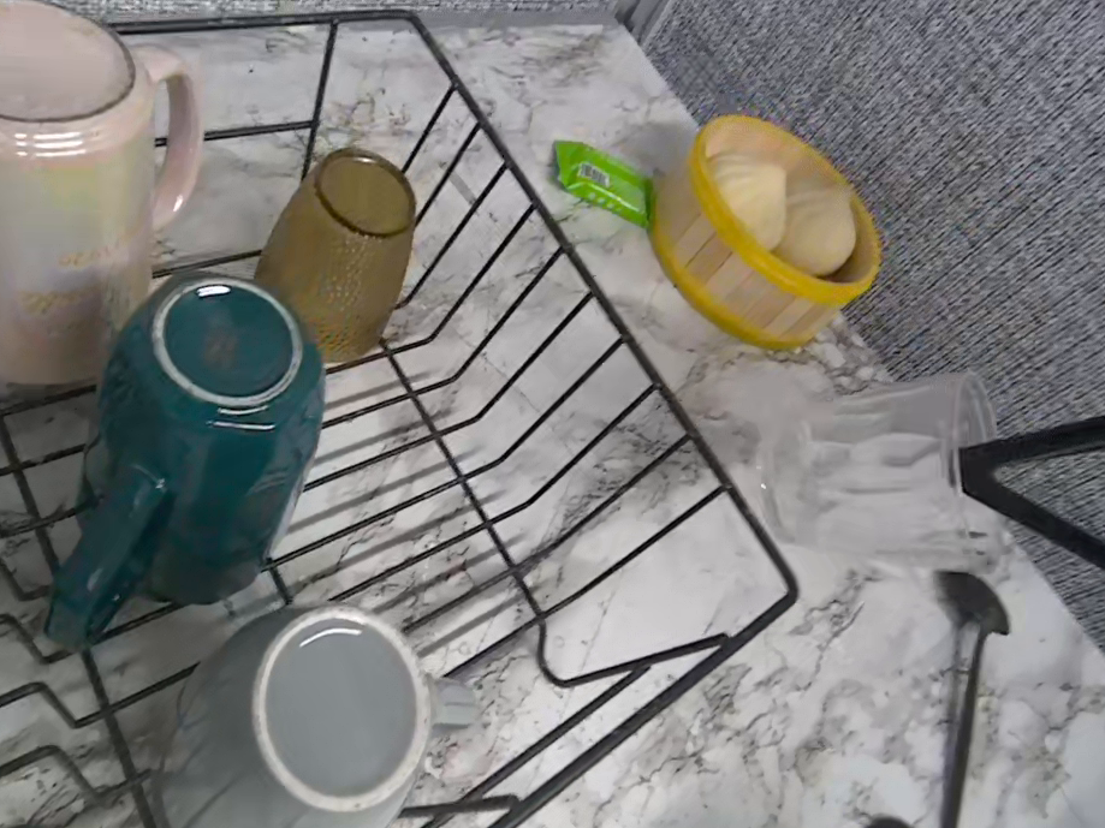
Question: Test: the dark teal mug at pixel (197,459) width greater than 10 centimeters? Answer in JSON.
Answer: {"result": false}

Question: How long do you think the dark teal mug at pixel (197,459) is? Give it in centimetres. Answer in JSON.
Answer: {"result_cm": 12.0}

Question: The dark teal mug at pixel (197,459) from the tall pale pink mug at pixel (45,189), distance? Give it in centimetres. Answer in JSON.
Answer: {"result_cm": 10.4}

